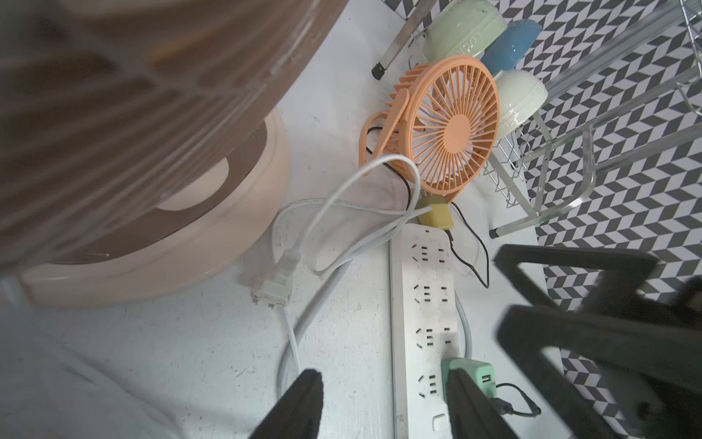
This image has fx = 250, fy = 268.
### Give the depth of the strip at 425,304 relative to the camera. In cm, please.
27.7 cm

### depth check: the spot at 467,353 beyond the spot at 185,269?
yes

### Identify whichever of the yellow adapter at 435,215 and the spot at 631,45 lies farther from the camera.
the spot at 631,45

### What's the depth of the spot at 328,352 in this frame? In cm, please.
23.2 cm

